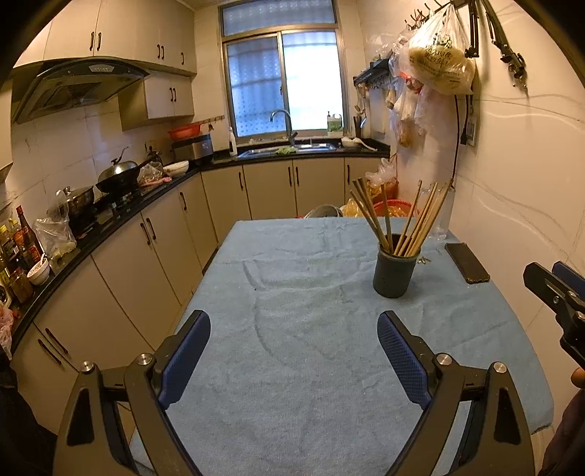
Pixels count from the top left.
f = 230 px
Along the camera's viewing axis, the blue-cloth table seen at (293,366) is 30.2cm out.
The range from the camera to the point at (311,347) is 32.9cm.
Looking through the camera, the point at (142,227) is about 96.6cm away.
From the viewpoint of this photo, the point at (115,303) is 74.8cm away.
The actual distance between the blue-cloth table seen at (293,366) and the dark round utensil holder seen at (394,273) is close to 23.2cm.
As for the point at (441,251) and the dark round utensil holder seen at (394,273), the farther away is the point at (441,251).
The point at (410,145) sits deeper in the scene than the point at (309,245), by 44.1cm.
